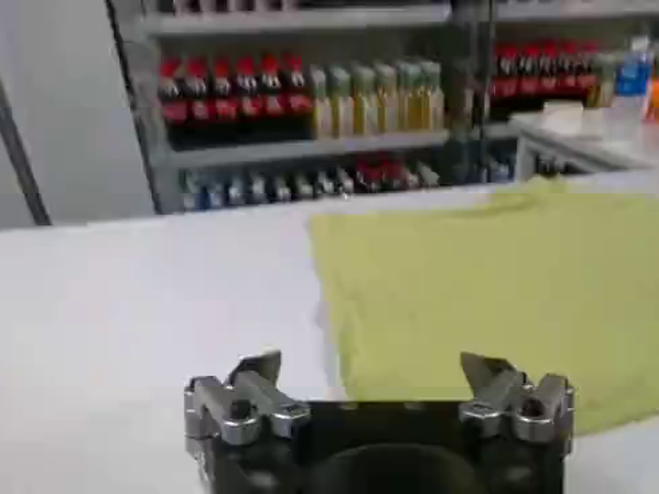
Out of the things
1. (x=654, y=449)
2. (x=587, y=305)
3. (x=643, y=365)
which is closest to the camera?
(x=654, y=449)

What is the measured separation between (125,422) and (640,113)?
3.794 ft

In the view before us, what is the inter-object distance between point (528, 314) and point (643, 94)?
2.793 ft

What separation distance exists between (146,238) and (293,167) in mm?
1028

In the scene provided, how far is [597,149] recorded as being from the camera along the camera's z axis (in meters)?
0.93

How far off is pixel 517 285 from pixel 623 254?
0.496ft

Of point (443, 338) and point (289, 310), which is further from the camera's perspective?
point (289, 310)

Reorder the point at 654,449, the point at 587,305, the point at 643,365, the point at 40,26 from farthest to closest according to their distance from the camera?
the point at 40,26 > the point at 587,305 > the point at 643,365 > the point at 654,449

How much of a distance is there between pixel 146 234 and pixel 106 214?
1491mm

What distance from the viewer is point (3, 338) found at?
1.394 feet

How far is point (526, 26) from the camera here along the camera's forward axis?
155.9cm

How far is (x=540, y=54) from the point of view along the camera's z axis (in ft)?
4.66

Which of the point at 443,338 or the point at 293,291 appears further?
the point at 293,291

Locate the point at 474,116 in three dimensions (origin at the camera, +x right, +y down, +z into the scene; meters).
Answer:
(0.439, -0.396, 1.328)

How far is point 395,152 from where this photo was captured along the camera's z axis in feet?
5.26

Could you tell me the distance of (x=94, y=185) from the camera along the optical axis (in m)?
1.89

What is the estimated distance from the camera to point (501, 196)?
2.200 ft

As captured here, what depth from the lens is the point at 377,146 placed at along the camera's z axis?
1.41 metres

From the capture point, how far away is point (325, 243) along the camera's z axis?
556 mm

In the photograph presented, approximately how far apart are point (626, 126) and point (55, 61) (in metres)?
1.90

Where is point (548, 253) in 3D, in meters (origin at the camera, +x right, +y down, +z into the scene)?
(0.255, 0.007, 0.505)

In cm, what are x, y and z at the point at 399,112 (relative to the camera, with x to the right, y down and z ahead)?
(22.0, -42.4, 139.0)

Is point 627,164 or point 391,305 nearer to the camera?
point 391,305
